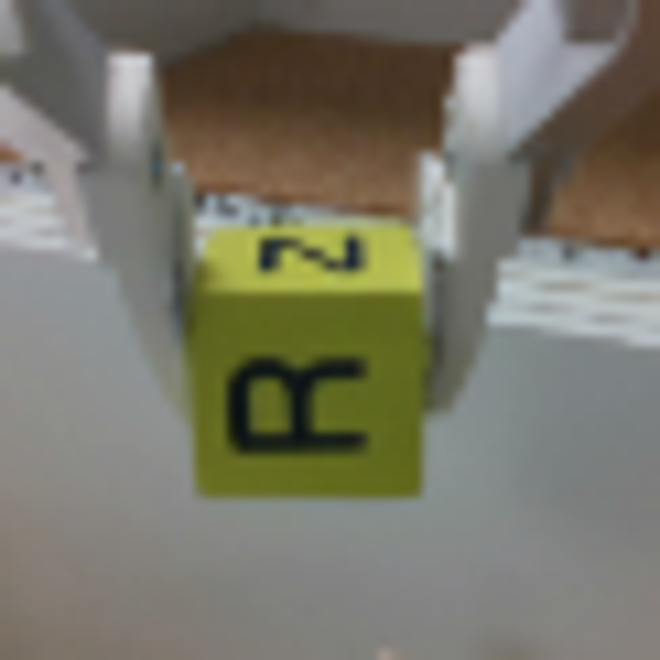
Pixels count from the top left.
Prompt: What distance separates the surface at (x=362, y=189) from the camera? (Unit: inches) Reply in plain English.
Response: It's roughly 16.3 inches from the lens.

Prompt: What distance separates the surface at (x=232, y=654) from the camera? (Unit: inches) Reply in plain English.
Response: It's roughly 15.4 inches from the lens.

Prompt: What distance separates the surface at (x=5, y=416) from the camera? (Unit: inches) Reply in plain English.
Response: It's roughly 15.1 inches from the lens.

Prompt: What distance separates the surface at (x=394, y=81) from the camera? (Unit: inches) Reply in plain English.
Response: It's roughly 21.6 inches from the lens.

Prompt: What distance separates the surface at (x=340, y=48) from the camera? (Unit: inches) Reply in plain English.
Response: It's roughly 24.1 inches from the lens.

